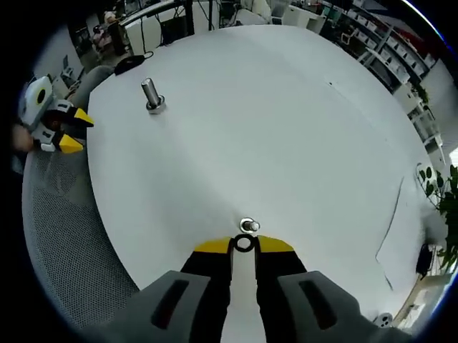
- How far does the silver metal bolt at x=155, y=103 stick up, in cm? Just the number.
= 6.9
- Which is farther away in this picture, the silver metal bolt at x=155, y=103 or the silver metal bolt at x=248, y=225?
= silver metal bolt at x=155, y=103
